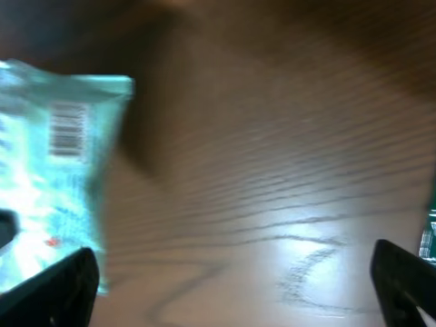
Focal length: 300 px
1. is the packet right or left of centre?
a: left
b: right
a
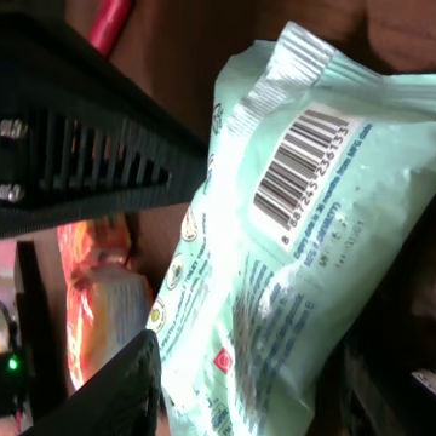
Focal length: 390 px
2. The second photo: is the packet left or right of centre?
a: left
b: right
b
